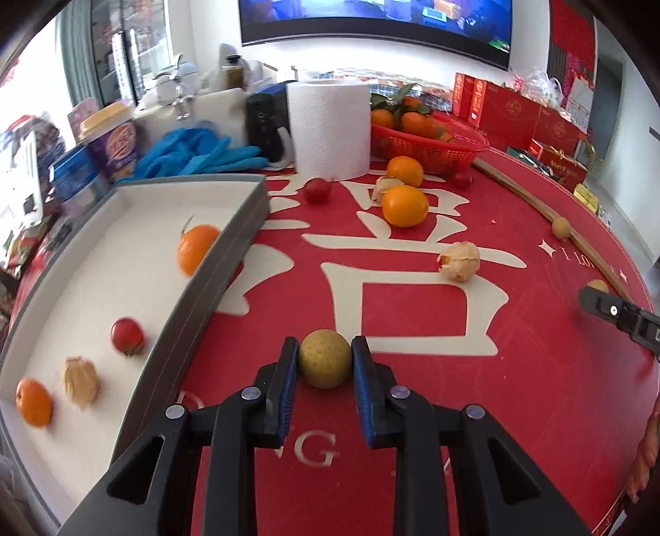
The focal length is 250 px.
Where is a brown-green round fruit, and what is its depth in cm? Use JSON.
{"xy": [325, 364], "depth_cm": 10.4}
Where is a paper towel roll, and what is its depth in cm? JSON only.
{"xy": [329, 128], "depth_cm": 19.8}
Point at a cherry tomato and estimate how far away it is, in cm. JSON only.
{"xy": [127, 336], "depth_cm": 11.2}
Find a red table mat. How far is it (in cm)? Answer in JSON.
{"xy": [516, 392], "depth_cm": 10.5}
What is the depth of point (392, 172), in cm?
21.4
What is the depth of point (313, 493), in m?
0.084
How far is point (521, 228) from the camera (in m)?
0.199
